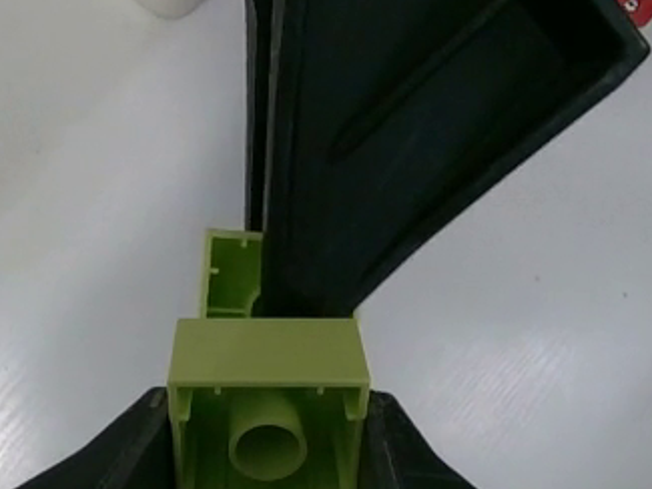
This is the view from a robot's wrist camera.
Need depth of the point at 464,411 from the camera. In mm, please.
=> 373mm
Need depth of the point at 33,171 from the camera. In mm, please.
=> 330mm
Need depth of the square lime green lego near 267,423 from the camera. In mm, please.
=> 121mm
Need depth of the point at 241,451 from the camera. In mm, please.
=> 125mm
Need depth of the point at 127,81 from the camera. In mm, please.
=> 350mm
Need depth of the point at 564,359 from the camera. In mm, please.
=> 395mm
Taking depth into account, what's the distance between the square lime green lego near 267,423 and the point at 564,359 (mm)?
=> 304mm
